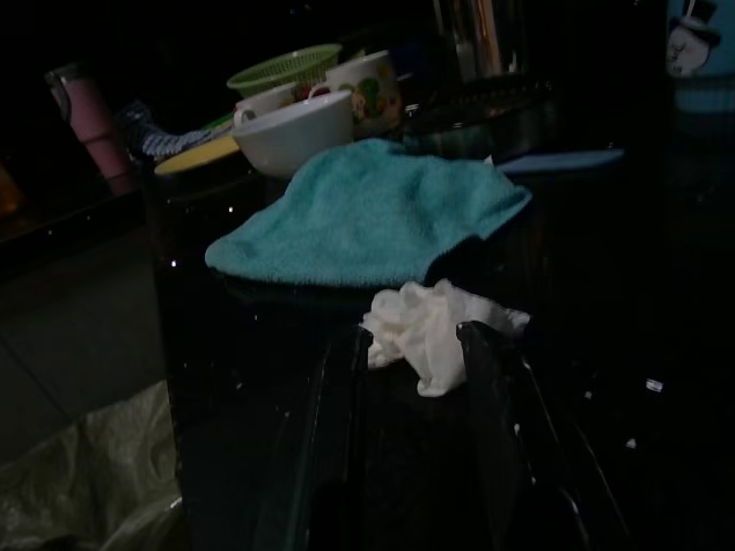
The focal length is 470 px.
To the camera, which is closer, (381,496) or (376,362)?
(381,496)

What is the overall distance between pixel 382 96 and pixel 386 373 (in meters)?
0.442

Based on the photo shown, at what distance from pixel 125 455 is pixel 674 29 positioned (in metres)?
0.862

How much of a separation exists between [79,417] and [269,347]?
732 mm

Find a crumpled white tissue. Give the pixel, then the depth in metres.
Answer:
(432, 328), 0.165 metres

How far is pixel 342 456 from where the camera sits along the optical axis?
0.066m

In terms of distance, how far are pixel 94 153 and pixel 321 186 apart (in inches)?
27.70

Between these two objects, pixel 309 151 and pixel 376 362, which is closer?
pixel 376 362

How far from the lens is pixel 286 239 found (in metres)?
0.304

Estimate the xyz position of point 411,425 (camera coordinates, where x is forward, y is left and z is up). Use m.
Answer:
(0.150, -0.014, -0.048)

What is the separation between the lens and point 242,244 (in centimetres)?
31.1

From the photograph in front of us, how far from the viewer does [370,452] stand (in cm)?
14.7

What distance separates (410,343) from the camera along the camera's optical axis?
0.166 metres

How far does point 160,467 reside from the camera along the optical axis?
28.77 inches

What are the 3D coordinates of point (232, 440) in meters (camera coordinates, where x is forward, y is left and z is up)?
(0.172, 0.049, -0.060)

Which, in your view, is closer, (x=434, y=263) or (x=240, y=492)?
(x=240, y=492)

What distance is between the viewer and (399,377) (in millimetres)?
171

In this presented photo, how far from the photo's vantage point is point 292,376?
0.194 meters

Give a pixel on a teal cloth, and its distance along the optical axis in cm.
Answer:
[368, 211], 28.2 cm
